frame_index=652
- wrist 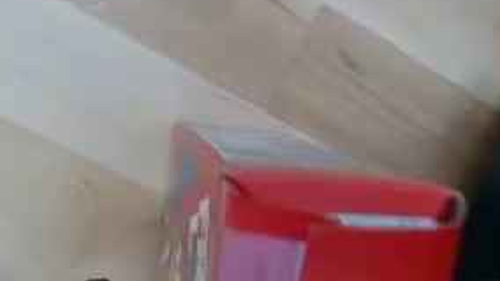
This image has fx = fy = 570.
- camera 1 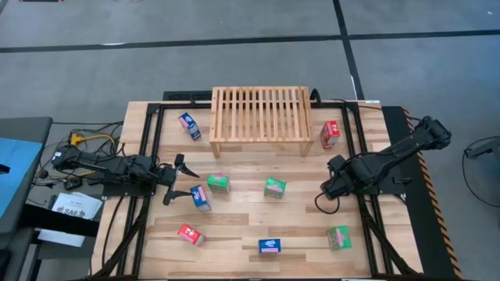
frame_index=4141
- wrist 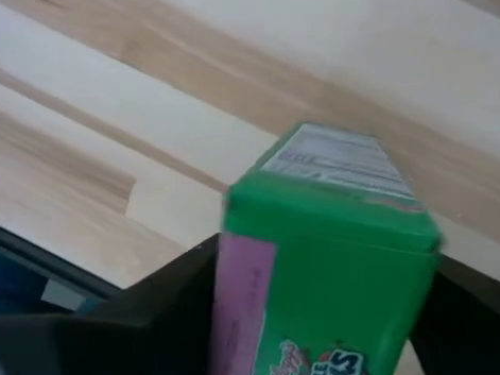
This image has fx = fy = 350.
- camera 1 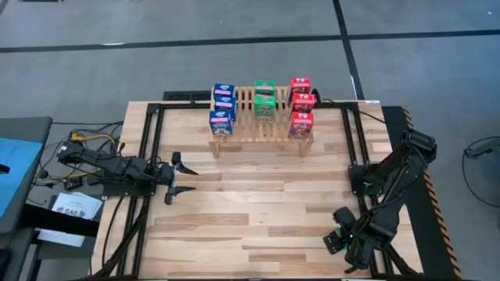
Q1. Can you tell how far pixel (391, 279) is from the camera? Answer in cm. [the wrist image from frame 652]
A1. 8.8 cm

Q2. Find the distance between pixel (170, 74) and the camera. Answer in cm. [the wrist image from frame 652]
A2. 20.5 cm

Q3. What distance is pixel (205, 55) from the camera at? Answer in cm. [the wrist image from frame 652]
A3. 20.6 cm

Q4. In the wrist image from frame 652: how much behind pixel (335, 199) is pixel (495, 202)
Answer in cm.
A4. 11.1 cm

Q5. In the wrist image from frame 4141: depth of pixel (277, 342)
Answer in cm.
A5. 6.9 cm

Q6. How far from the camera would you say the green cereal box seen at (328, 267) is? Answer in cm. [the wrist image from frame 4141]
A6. 6.3 cm

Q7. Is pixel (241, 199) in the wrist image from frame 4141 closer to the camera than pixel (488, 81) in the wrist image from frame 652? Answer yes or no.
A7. yes

